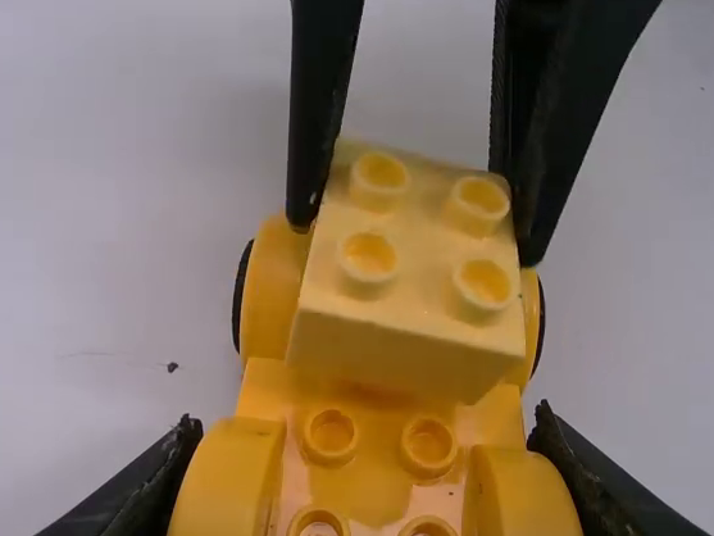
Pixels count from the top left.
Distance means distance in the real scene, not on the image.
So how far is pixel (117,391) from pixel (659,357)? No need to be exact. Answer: 13 cm
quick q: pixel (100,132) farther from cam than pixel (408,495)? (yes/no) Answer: yes
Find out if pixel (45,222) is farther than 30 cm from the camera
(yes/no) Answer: no
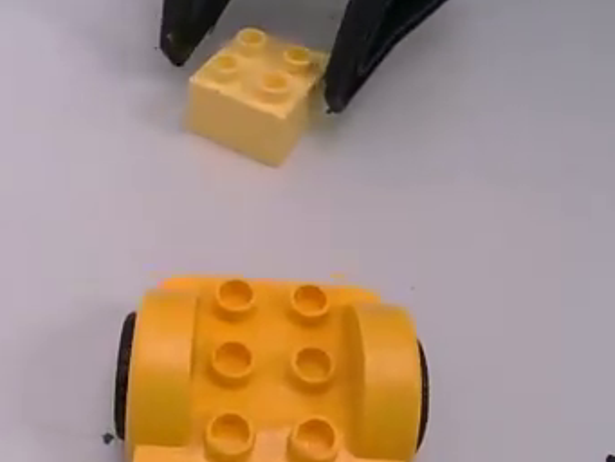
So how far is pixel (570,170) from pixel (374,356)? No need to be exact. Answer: 13 cm
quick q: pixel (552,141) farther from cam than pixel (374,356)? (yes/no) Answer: yes
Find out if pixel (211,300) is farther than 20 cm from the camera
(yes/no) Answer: no
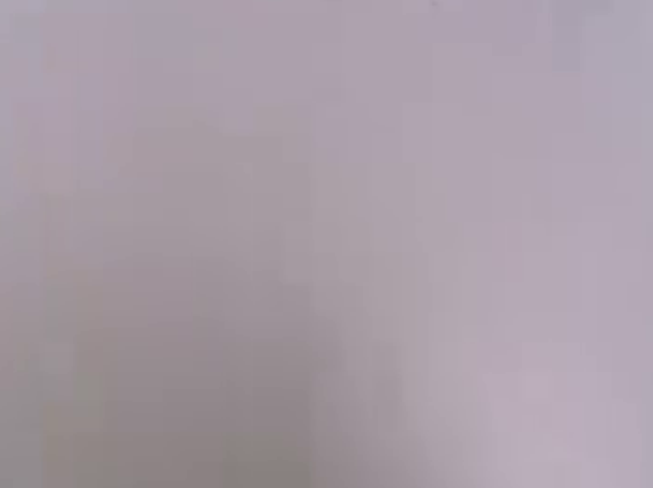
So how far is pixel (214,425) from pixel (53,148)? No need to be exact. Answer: 9 cm
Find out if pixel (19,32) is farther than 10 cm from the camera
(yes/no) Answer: yes
